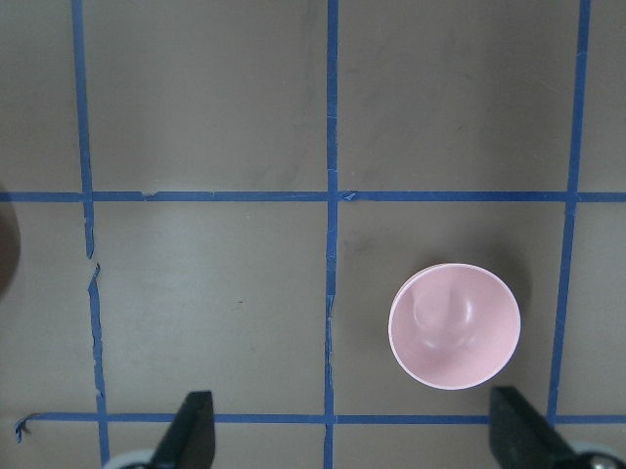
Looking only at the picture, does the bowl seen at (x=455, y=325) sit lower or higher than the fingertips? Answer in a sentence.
In the picture, the bowl seen at (x=455, y=325) appears higher than the fingertips.
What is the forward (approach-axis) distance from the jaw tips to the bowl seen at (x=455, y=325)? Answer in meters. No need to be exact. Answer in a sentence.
Along where the gripper points, the separation between its tips and the bowl seen at (x=455, y=325) is 0.30 m.
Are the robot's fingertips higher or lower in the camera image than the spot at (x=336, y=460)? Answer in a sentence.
In the camera image, the robot's fingertips appear higher than the spot at (x=336, y=460).
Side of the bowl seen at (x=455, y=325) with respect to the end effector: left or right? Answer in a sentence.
The side of the gripper that the bowl seen at (x=455, y=325) is on is the right.
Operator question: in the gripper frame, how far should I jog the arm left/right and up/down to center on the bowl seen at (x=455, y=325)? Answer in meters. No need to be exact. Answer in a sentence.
Aligning the claw with the bowl seen at (x=455, y=325) in the end effector's frame takes 0.13 m right and 0.07 m down.
